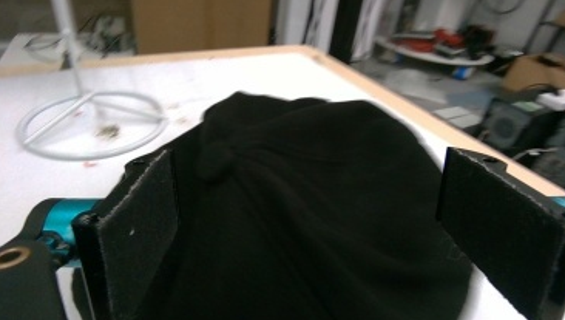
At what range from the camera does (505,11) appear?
2792 millimetres

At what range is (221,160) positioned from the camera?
0.766 feet

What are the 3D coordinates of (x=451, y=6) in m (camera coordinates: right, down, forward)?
(1.335, -1.209, 2.654)

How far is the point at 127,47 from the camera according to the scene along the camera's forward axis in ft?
7.222

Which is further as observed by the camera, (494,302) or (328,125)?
(328,125)

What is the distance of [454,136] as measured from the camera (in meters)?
0.401

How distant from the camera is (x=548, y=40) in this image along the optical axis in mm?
2592

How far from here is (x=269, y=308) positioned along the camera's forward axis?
16.2 cm

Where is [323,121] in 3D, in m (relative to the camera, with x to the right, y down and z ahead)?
(0.032, -0.031, 0.268)

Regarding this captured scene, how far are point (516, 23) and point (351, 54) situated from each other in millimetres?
2193

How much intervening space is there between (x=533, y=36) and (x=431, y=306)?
3.219 meters

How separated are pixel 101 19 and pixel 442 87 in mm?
2390

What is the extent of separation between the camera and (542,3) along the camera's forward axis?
259.3 centimetres

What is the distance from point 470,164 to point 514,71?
2.608m

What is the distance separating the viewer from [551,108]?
1.273m

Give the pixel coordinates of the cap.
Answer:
(317, 178)

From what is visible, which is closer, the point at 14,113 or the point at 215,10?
the point at 14,113

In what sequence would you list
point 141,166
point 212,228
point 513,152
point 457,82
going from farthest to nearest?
point 457,82, point 513,152, point 212,228, point 141,166
